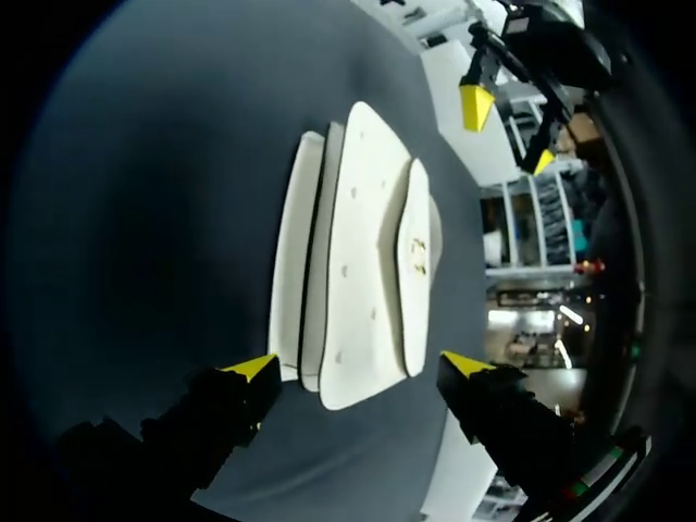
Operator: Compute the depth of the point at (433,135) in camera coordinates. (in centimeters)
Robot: Approximately 39.4cm.
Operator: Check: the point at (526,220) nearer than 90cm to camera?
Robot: No.
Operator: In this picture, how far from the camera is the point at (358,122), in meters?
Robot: Approximately 0.132m.
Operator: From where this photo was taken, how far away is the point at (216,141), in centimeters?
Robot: Approximately 11.7cm.
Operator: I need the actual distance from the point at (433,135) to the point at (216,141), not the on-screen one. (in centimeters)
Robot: Approximately 41.5cm.
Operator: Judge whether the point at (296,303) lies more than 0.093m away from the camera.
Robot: Yes.
